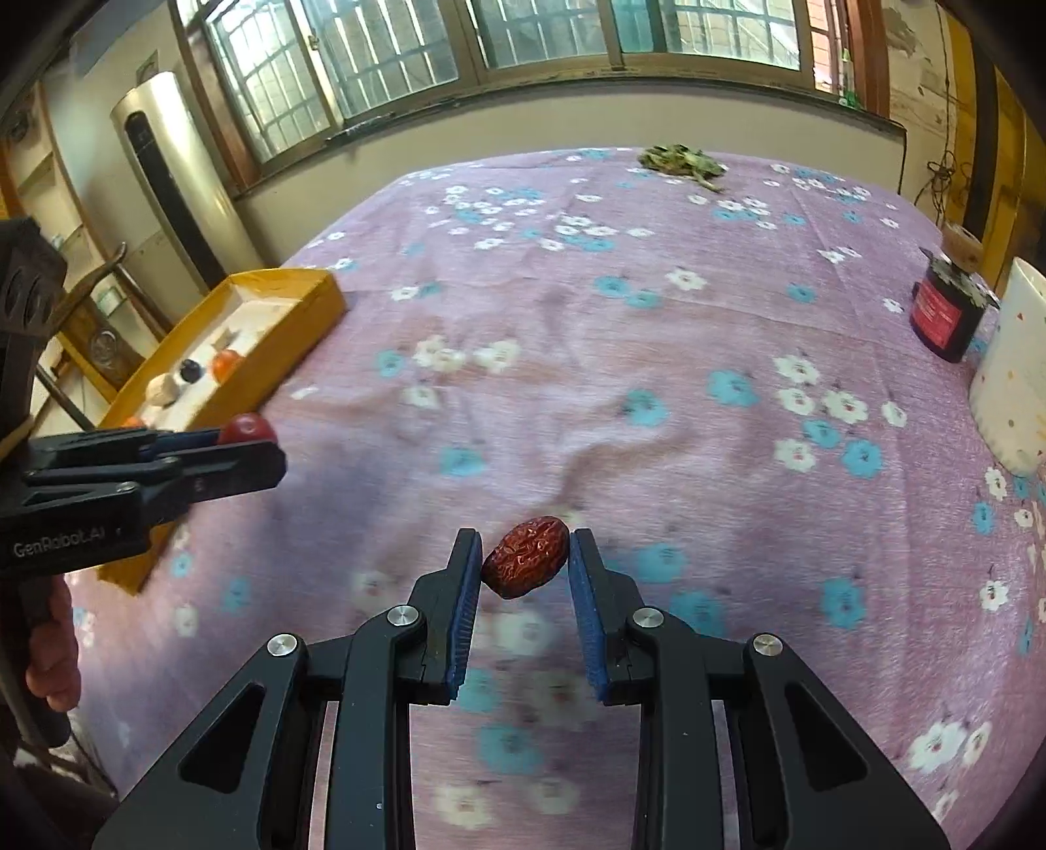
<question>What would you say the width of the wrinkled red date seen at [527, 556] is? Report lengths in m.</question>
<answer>0.020 metres.</answer>
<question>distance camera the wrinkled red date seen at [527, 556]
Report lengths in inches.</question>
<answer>4.5 inches.</answer>
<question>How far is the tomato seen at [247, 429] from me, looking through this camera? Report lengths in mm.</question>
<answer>134 millimetres.</answer>
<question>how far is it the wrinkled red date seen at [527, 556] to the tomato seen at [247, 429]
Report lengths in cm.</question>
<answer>11.8 centimetres.</answer>
